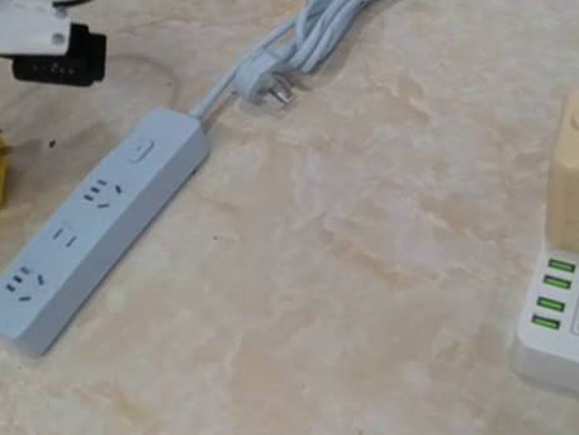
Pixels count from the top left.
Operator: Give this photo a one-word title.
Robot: Electrical
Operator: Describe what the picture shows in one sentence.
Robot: A pale blue power strip with its cable and plug lies on a beige marbled surface, with part of a white device with green USB ports at the right edge.
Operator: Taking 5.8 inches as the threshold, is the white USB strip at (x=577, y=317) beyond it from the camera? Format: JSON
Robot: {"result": true}
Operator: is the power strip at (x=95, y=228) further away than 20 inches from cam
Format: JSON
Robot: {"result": false}
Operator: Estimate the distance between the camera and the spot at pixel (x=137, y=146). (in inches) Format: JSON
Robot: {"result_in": 15.6}
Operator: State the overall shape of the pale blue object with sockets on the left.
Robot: A long rectangular bar
